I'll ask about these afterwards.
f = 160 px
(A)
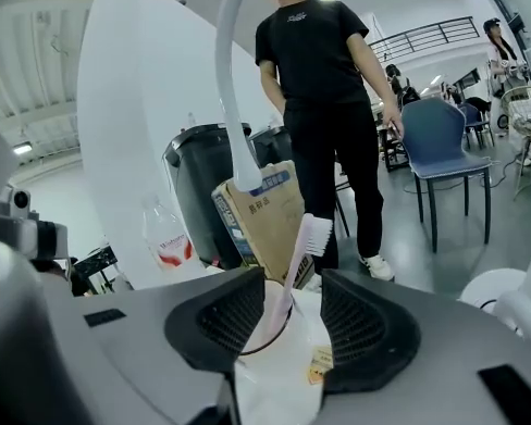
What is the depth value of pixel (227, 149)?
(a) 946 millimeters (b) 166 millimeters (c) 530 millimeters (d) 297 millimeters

a

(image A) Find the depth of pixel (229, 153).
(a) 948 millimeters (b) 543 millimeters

a

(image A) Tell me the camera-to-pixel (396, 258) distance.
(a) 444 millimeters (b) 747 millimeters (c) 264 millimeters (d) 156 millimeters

b

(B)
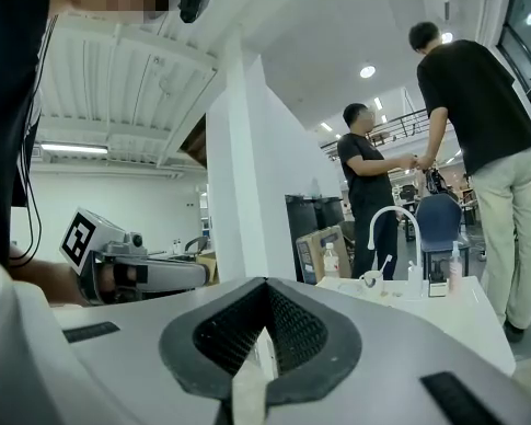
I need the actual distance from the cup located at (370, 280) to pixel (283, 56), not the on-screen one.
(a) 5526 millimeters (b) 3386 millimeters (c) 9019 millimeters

a

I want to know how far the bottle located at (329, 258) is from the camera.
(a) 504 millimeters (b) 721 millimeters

b

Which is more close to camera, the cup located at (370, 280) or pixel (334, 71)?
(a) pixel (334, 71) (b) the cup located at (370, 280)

b

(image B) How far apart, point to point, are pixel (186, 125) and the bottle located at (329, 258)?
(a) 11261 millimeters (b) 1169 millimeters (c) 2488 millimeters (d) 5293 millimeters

c

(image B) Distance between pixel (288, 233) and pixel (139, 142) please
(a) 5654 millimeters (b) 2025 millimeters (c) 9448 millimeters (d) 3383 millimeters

d

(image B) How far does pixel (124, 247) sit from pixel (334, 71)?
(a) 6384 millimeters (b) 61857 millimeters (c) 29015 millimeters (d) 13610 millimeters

a

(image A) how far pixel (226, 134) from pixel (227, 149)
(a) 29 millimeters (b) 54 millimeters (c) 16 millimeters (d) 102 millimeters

d

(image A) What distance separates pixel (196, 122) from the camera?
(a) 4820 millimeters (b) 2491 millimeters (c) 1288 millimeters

c

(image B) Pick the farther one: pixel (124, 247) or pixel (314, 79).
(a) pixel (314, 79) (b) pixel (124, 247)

a

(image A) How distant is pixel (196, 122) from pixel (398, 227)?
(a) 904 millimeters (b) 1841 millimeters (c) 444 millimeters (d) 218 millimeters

b

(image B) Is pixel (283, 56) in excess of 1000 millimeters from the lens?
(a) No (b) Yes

b

